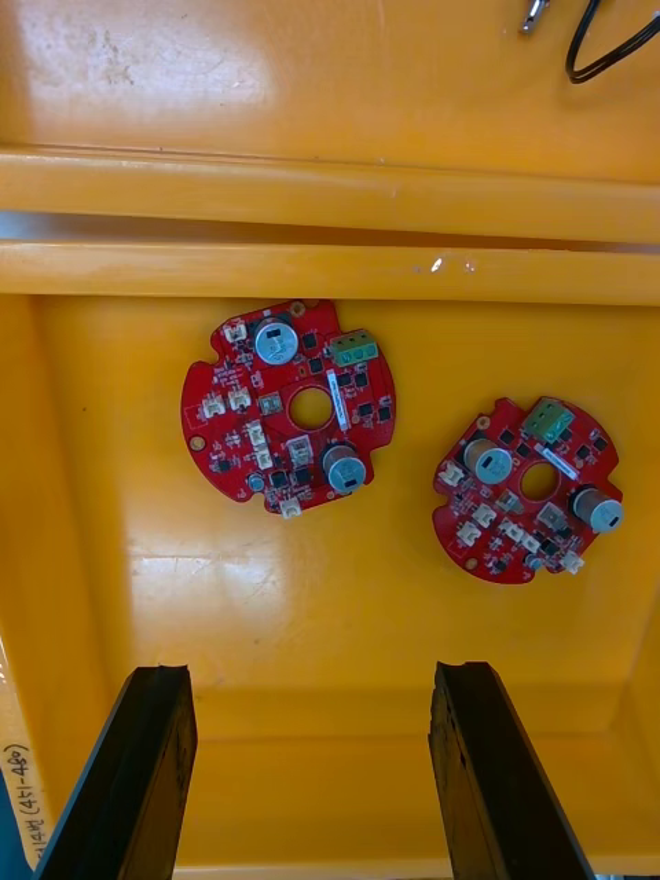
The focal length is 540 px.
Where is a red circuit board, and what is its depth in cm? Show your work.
Pixel: (226, 450)
Opposite edges: (189, 445), (388, 369)
Span in pixels = sqrt((388 - 189)^2 + (445 - 369)^2) = 213 px
Actual span ≈ 8.9 cm
Depth = focal length * actual span / span in pixels = 540 * 8.9 / 213 = 22.6 cm
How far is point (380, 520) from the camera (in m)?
0.26
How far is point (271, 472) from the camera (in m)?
0.23
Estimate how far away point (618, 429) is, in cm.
24.8
